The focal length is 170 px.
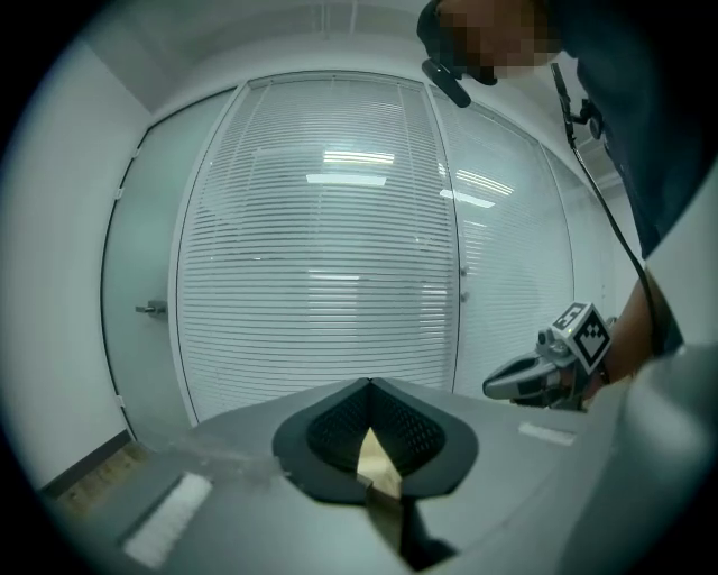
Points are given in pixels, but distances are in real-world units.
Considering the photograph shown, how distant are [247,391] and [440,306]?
79.9cm

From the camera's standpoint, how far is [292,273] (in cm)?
54.3

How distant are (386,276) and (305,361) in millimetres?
404

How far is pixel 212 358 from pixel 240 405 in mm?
212

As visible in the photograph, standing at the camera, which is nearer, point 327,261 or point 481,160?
point 327,261

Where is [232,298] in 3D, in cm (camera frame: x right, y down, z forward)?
(-45.1, 2.9, 51.0)

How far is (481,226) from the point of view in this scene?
0.650m

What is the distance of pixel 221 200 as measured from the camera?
19.88 inches

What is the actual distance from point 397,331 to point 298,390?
0.411m

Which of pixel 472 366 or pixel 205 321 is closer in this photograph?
pixel 205 321

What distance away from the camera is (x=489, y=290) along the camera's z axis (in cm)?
65.1

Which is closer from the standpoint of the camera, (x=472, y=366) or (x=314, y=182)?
(x=314, y=182)

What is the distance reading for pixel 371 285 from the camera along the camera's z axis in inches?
22.78

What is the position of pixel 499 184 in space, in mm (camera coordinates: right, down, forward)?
(743, -566, 676)

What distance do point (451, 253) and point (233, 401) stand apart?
1.041 meters

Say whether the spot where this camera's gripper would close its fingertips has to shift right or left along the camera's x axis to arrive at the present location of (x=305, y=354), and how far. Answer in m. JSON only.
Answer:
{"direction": "left", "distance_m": 0.198}

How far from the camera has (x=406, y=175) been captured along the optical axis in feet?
1.990

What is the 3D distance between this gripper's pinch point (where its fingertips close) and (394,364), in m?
0.534

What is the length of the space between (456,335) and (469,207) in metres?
0.565

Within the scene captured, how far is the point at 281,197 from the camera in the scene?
54.1 cm

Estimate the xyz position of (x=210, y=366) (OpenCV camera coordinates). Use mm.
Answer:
(-577, 294, 486)

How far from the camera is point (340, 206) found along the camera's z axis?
569mm

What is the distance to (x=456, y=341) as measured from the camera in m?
0.624

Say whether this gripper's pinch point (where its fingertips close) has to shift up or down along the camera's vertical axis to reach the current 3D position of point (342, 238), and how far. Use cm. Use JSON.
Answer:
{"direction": "up", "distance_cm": 23.0}

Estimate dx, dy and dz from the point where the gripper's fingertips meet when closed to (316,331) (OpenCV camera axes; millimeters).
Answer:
(-158, 88, 439)
